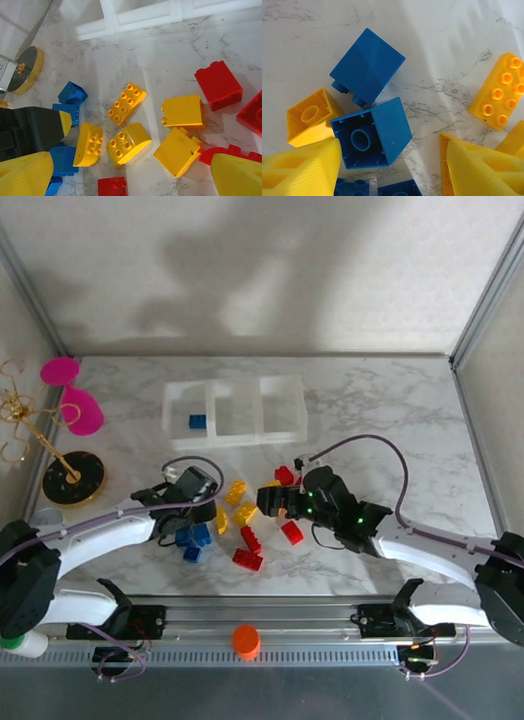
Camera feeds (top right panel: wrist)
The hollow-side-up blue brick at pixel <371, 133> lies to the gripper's left.
